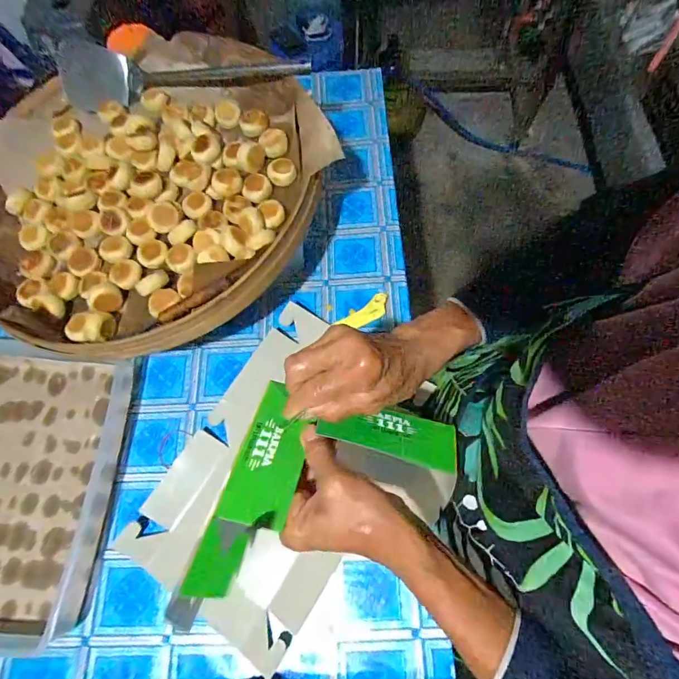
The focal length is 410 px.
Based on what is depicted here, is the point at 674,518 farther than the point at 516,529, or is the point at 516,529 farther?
the point at 516,529

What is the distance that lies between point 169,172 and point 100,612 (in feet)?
1.90

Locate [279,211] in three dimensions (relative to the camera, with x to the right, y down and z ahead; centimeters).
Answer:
(-8.1, -17.3, 55.5)

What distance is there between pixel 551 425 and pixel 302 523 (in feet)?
0.59

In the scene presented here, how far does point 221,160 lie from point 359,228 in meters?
0.23

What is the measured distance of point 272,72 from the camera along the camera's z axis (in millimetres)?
601

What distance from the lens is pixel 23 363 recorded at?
0.61 metres

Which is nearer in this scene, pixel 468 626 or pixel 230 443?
pixel 468 626

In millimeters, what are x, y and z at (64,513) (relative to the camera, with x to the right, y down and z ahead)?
(-363, 230, 546)

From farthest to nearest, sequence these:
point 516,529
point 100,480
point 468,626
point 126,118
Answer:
point 126,118, point 100,480, point 468,626, point 516,529

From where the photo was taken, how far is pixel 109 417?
592 mm

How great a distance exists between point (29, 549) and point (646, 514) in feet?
2.19

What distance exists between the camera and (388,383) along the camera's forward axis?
0.33 meters

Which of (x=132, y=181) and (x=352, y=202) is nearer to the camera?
(x=132, y=181)

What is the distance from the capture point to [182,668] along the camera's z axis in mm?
485

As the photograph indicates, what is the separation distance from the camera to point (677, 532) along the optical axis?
0.17 metres

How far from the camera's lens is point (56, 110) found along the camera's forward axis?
63.5 cm

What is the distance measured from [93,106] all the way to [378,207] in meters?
0.48

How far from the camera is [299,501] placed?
305mm

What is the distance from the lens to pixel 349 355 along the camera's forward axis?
0.32m

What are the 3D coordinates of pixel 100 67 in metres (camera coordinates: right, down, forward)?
(-0.367, -0.416, 0.633)

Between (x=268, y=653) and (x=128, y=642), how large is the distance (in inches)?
6.81

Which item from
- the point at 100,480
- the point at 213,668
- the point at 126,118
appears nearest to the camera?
the point at 213,668
